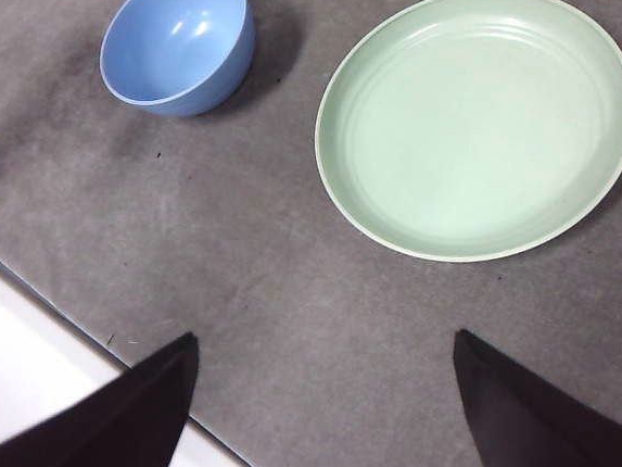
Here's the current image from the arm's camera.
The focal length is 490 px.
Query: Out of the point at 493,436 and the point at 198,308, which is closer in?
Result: In this photo, of the point at 493,436 and the point at 198,308, the one closer to the camera is the point at 493,436.
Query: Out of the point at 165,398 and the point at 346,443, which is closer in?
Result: In this photo, of the point at 165,398 and the point at 346,443, the one closer to the camera is the point at 165,398.
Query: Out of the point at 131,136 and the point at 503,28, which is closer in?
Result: In this photo, of the point at 131,136 and the point at 503,28, the one closer to the camera is the point at 503,28.
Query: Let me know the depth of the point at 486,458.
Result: The point at 486,458 is at a depth of 10.3 cm.
